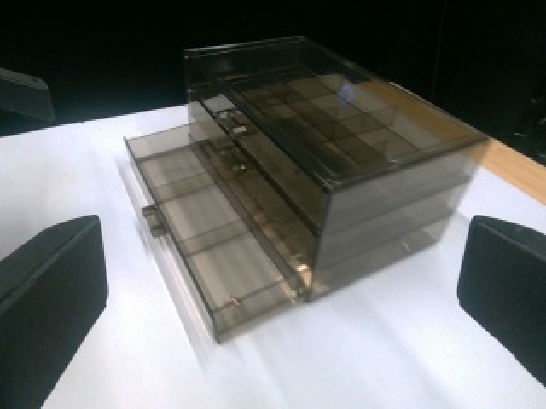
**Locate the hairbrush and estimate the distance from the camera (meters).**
not in this picture

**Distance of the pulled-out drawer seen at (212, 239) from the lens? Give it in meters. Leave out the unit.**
0.299

